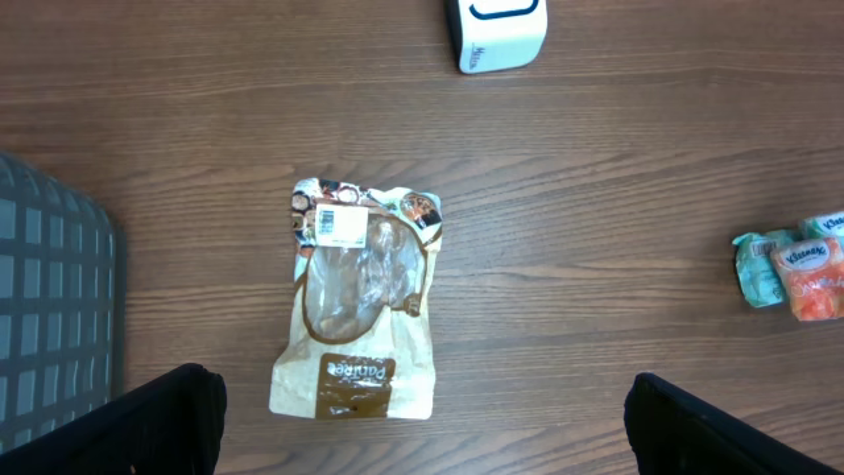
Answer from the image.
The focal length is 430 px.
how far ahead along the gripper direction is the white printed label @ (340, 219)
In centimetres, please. approximately 30.6 cm
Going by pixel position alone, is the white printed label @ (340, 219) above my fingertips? yes
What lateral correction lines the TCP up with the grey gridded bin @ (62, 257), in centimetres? left: 27.0 cm
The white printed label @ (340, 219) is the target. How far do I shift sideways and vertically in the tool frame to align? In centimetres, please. left: 8.1 cm, down: 9.2 cm
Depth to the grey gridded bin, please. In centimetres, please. approximately 31.6 cm
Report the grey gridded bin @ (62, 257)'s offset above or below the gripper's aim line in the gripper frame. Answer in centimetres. down: 7.9 cm
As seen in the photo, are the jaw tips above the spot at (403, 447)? yes
